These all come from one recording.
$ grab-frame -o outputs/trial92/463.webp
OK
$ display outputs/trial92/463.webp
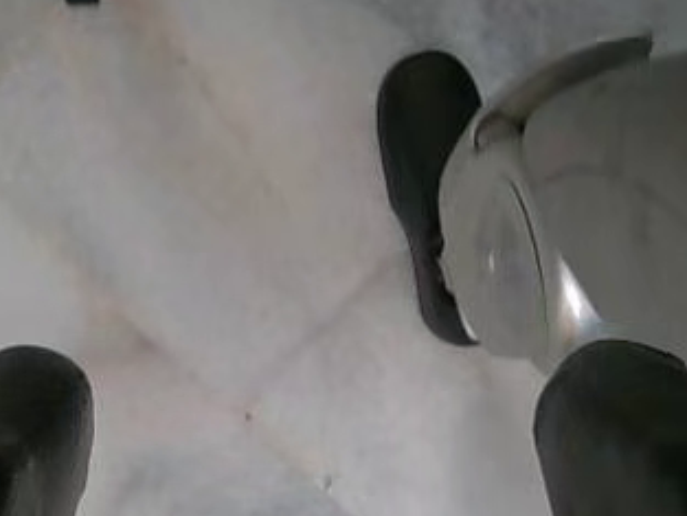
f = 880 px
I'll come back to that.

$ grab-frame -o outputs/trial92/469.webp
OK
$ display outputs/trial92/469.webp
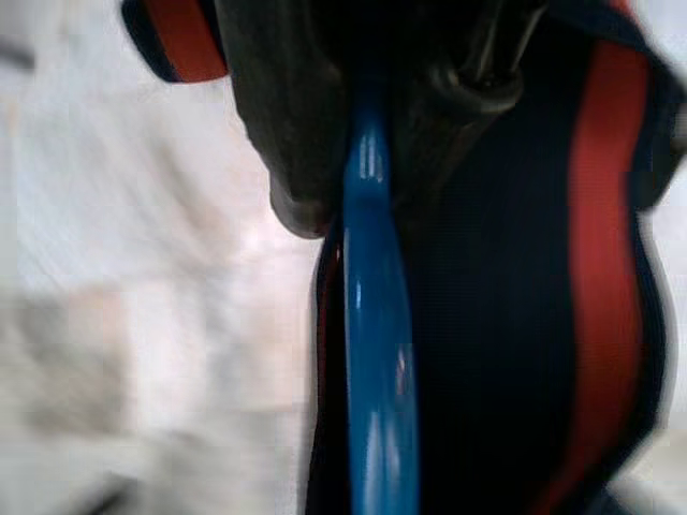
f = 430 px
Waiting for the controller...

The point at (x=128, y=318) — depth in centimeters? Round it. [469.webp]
81 cm

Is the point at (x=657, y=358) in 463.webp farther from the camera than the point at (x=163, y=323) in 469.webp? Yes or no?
No

